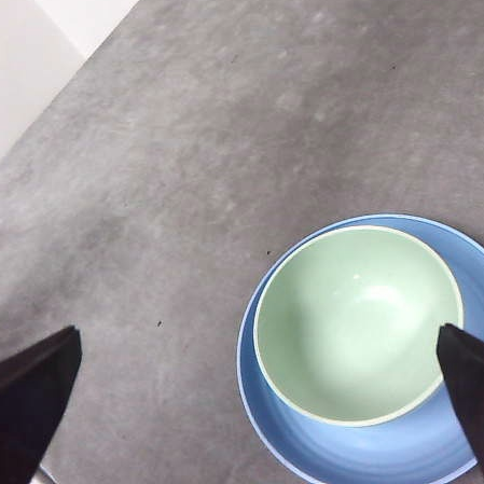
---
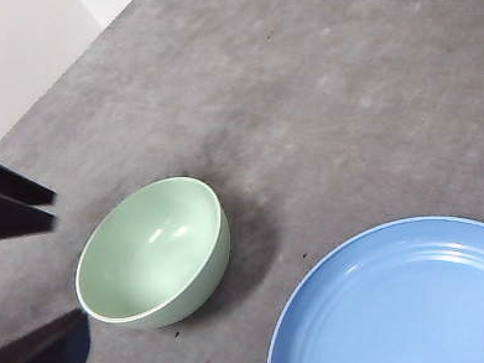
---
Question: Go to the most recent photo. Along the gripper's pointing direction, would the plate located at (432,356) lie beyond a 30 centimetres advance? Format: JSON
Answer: {"answer": false}

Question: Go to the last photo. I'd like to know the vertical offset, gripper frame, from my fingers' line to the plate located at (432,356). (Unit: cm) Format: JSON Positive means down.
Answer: {"down_cm": 15.4}

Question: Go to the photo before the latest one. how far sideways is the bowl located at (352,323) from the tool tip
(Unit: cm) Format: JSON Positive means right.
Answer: {"right_cm": 7.1}

